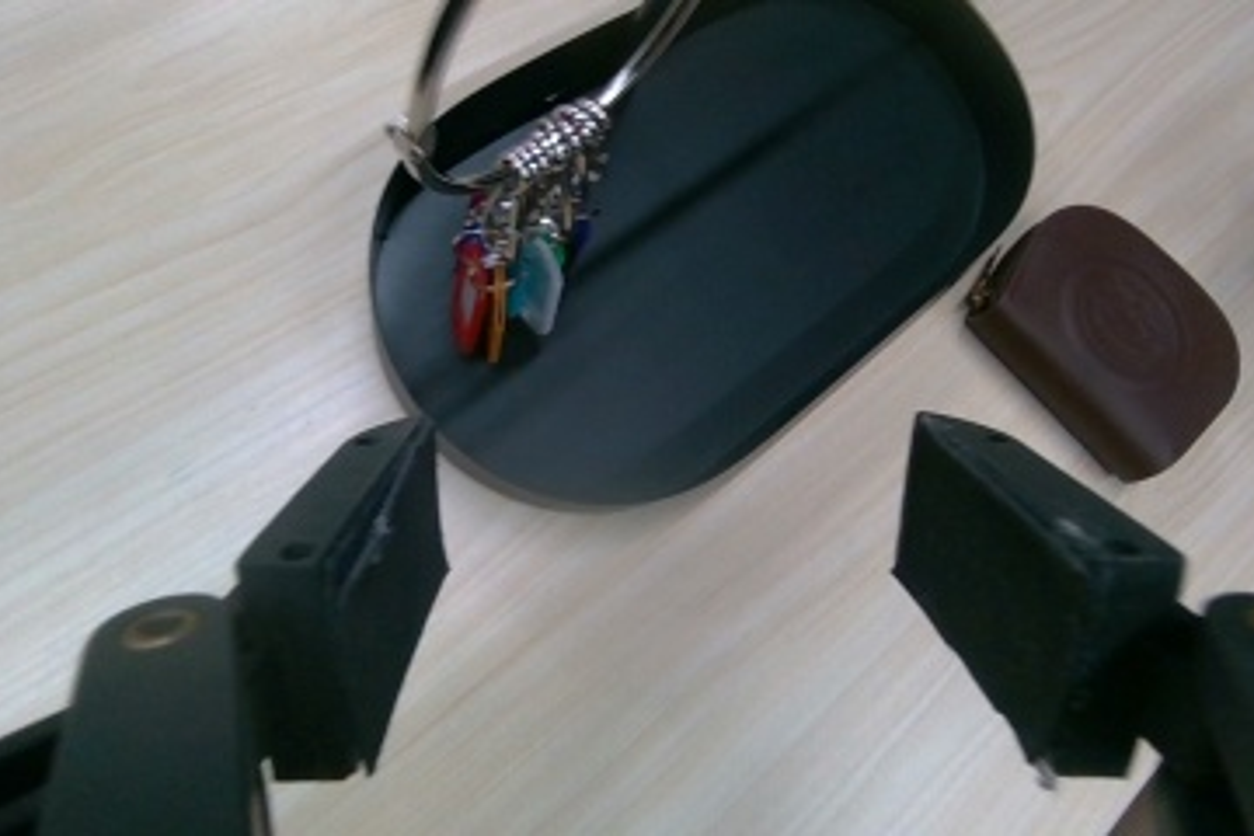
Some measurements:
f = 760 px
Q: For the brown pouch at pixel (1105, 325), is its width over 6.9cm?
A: yes
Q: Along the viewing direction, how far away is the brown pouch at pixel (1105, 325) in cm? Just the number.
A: 30.6
